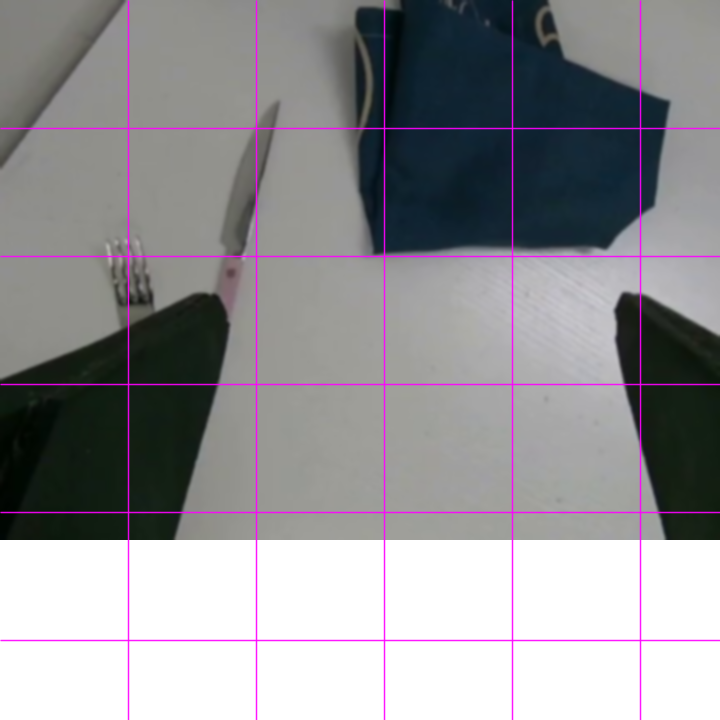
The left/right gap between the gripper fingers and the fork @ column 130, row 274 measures 0.210 m to the left.
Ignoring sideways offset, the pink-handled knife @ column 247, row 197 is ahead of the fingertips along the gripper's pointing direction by 0.239 m.
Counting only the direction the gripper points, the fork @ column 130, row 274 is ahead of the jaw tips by 0.181 m.
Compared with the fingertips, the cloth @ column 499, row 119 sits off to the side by 0.047 m to the right.
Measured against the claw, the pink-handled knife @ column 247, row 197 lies left.
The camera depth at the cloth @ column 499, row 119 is 0.481 m.
